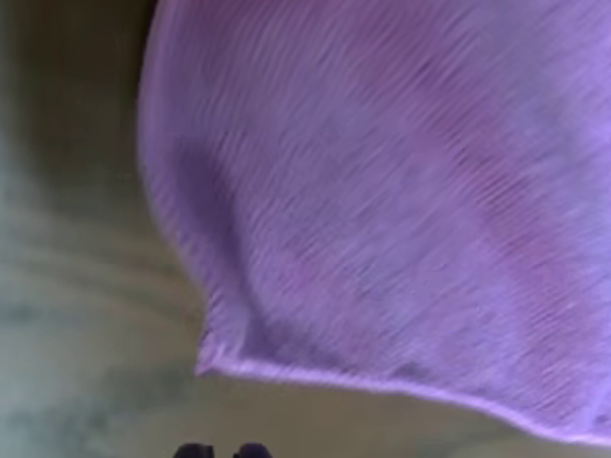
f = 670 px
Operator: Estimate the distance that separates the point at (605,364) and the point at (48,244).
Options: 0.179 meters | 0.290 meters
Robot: 0.179 meters
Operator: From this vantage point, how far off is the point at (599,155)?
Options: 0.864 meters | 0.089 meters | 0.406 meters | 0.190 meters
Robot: 0.190 meters
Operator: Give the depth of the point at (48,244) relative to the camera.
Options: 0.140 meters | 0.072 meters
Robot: 0.140 meters
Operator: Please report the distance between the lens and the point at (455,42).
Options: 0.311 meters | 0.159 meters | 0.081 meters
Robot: 0.159 meters
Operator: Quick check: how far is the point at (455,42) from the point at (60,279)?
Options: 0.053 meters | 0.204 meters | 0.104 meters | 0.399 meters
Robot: 0.104 meters
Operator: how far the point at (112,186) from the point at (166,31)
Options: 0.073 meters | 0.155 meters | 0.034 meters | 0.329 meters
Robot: 0.034 meters
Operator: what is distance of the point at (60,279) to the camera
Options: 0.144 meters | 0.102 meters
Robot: 0.144 meters
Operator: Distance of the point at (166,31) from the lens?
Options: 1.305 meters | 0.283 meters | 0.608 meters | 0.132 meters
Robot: 0.132 meters
